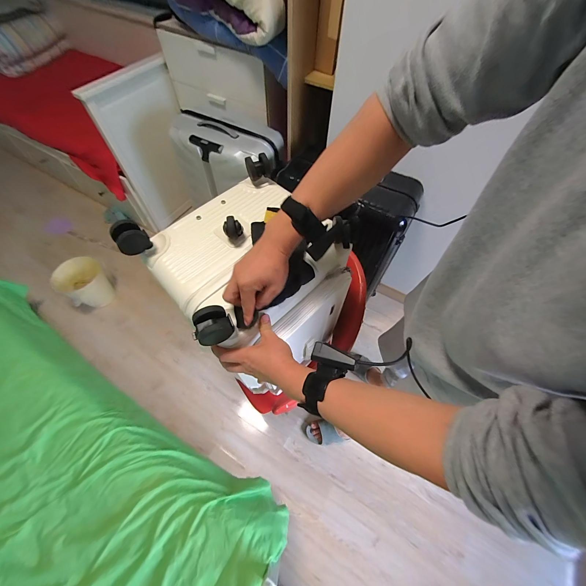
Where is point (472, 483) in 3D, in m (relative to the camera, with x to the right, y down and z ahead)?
(0.147, 0.156, 0.218)

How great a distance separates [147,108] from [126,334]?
1.25m

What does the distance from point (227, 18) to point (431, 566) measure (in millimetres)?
2181

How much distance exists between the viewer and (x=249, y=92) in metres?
1.24

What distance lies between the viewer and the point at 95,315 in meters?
1.57

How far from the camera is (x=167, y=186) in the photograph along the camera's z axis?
1783mm

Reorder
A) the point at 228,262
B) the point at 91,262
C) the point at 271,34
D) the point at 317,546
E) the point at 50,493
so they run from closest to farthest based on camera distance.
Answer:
the point at 228,262 → the point at 50,493 → the point at 271,34 → the point at 317,546 → the point at 91,262

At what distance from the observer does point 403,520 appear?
1.12 metres

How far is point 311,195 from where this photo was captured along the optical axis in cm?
38.6

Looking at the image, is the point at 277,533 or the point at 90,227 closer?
the point at 277,533

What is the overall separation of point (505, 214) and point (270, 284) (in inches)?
12.22

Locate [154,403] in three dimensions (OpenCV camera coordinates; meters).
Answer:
(-0.680, 0.542, 1.307)

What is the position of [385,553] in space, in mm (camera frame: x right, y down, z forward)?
(365, 1035, 1057)

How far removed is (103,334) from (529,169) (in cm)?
182.3

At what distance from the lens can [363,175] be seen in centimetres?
37.5

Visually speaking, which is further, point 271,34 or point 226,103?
point 226,103

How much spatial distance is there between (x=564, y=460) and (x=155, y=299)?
1743 mm

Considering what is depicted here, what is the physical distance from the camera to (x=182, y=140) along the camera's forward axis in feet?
3.85

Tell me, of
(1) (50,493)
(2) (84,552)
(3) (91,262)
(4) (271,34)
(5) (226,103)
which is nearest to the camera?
(2) (84,552)

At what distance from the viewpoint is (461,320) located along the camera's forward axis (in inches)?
14.24

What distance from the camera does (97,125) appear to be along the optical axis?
52.66 inches

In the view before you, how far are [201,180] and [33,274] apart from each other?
1.44 metres

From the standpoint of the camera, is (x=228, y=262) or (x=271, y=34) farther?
(x=271, y=34)
